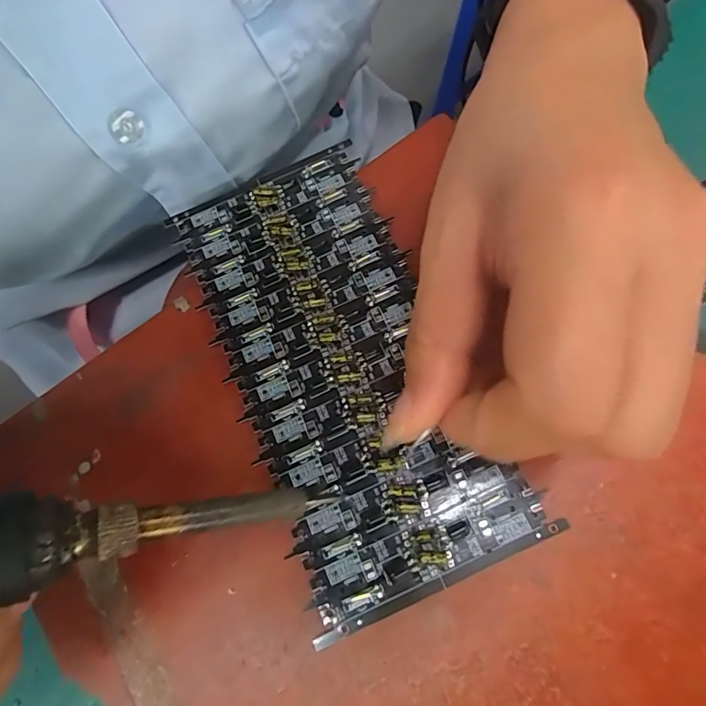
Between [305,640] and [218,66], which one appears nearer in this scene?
[305,640]

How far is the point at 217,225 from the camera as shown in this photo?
0.192 metres

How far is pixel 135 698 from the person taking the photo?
0.474 ft

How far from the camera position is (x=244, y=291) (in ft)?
0.595

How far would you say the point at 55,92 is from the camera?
0.511ft

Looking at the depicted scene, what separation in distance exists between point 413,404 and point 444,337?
0.062 ft

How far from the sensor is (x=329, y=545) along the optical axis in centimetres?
14.9

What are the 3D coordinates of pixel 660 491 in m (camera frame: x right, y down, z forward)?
(0.095, 0.043, 0.147)

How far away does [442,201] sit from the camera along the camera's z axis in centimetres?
13.2

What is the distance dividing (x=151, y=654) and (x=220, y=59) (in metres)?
0.197

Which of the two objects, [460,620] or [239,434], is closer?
[460,620]

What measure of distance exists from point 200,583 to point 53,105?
16.4 cm

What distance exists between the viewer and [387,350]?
0.168 m

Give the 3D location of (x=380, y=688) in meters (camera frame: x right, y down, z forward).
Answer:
(0.008, 0.098, 0.139)

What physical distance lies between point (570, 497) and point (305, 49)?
18.4 centimetres

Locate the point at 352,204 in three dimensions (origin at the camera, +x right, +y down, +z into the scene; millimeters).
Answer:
(0, -59, 188)

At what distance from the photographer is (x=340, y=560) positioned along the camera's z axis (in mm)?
147

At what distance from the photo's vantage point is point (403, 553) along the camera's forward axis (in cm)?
14.6

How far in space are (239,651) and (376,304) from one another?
121 millimetres

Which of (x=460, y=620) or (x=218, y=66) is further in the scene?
(x=218, y=66)

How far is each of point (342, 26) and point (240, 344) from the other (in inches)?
4.98
